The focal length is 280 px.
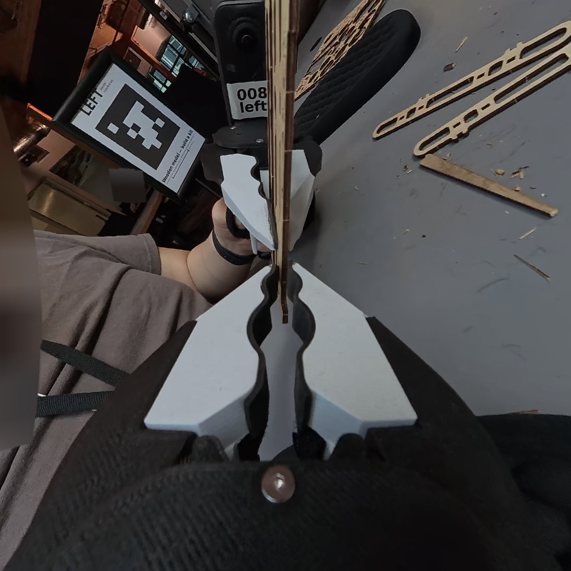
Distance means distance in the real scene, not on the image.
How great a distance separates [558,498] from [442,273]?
0.098 m

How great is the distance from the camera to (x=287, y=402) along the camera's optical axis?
0.188 meters

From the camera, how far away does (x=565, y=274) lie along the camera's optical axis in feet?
0.360

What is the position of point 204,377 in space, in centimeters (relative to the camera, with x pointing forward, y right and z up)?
(7.4, -2.2, -2.5)

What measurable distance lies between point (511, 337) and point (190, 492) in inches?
4.99

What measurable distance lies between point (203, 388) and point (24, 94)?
7.056 metres

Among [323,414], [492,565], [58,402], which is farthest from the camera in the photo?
[58,402]

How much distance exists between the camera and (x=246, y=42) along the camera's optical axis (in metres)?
0.197

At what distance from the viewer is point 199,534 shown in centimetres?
4.4

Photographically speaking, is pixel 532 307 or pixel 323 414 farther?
pixel 532 307

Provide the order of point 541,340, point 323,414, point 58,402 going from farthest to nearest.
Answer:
point 58,402, point 541,340, point 323,414

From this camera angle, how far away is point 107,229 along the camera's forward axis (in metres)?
3.231

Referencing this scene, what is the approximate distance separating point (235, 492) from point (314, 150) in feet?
0.717

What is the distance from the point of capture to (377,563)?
41 mm

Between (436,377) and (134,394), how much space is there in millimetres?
78

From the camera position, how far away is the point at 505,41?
0.633 feet

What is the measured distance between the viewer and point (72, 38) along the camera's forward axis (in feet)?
13.610

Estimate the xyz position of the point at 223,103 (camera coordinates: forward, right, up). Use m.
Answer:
(1.254, -0.278, 0.808)

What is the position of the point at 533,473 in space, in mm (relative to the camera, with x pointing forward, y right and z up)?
(79, 70, -53)

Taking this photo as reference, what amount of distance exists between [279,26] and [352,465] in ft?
0.427

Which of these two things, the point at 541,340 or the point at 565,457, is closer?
the point at 565,457

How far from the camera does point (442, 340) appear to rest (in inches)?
5.20

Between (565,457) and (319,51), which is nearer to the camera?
(565,457)
